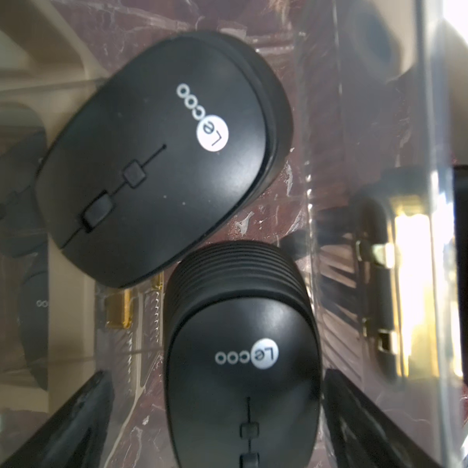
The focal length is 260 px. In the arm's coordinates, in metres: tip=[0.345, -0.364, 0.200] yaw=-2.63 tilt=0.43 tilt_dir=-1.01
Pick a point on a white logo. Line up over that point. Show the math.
White logo: at (211, 127)
Going straight down, the gripper lands at: (217, 381)
Error right in the picture ≈ -0.002 m
Error up in the picture ≈ 0.082 m
Picture right, in the arm's axes = (cos(yaw), sin(yaw)) = (cos(-2.63), sin(-2.63)) = (-0.872, -0.490)
Picture up, in the arm's axes = (-sin(yaw), cos(yaw)) = (0.490, -0.872)
Move = error right × picture right + error up × picture up = -0.002 × (-0.872, -0.490) + 0.082 × (0.490, -0.872) = (0.042, -0.071) m
Target = tip + move = (0.345, -0.364) + (0.042, -0.071) = (0.387, -0.435) m
Distance to move = √(0.042² + (-0.071)²) = 0.082 m
Lined up to begin with (within 0.02 m)? 0.082 ≥ 0.02, so no
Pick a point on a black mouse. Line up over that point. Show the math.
Black mouse: at (172, 148)
Going straight down, the gripper lands at: (217, 381)
Error right in the picture ≈ -0.015 m
Error up in the picture ≈ 0.076 m
Picture right, in the arm's axes = (cos(yaw), sin(yaw)) = (cos(-2.63), sin(-2.63)) = (-0.872, -0.490)
Picture up, in the arm's axes = (-sin(yaw), cos(yaw)) = (0.490, -0.872)
Move = error right × picture right + error up × picture up = -0.015 × (-0.872, -0.490) + 0.076 × (0.490, -0.872) = (0.050, -0.059) m
Target = tip + move = (0.345, -0.364) + (0.050, -0.059) = (0.395, -0.423) m
Distance to move = √(0.050² + (-0.059)²) = 0.077 m
Lined up to begin with (within 0.02 m)? 0.077 ≥ 0.02, so no
